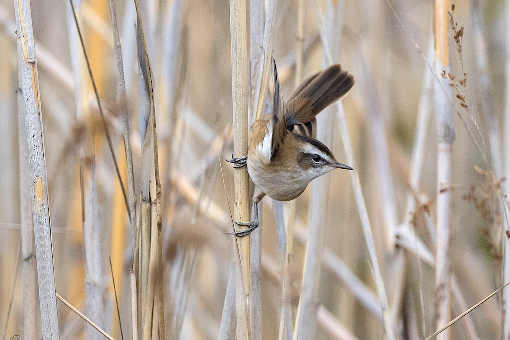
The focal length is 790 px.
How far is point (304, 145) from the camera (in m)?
0.393
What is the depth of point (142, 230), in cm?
30.9
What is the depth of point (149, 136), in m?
0.308
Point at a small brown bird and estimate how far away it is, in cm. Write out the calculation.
Position in the image: (291, 139)
Endpoints: (242, 236), (334, 64)
Size in the image = sqrt((334 - 242)**2 + (236 - 64)**2) = 195 px
True size ~ 9.5 cm
Distance from the camera = focal length * true size / size in the image = 790 * 9.5 / 195 = 38.5 cm
